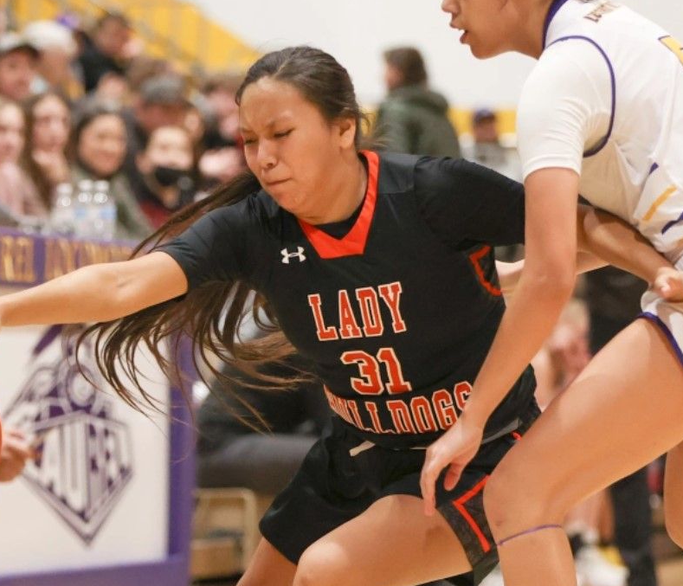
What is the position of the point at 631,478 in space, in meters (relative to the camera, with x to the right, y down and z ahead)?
(1.15, 0.74, 14.59)

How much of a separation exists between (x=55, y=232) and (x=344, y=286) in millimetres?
5709

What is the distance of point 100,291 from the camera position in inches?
266

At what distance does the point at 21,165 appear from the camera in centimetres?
1511

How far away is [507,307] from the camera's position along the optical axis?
22.0 ft

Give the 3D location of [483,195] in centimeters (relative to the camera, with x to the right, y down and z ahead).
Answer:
(27, -19, 703)

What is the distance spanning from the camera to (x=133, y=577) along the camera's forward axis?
43.0ft

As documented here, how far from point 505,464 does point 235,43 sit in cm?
2562

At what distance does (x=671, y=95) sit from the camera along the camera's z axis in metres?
6.66

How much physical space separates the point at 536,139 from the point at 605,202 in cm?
53

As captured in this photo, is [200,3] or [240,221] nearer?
[240,221]

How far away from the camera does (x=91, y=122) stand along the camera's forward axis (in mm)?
15713

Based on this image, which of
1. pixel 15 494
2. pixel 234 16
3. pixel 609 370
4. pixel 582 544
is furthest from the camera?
pixel 234 16

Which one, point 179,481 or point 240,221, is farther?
point 179,481

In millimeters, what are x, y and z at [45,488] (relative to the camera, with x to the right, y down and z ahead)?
(-977, 646, 12124)

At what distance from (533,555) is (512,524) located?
0.07 m

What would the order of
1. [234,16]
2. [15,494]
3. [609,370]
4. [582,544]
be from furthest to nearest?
[234,16]
[582,544]
[15,494]
[609,370]

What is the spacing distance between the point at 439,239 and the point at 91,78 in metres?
18.4

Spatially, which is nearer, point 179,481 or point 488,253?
point 488,253

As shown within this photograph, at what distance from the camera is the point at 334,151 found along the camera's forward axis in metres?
7.05

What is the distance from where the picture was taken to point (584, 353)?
1751 centimetres

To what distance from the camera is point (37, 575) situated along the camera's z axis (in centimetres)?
1207

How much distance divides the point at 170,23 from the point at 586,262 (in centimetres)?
2494
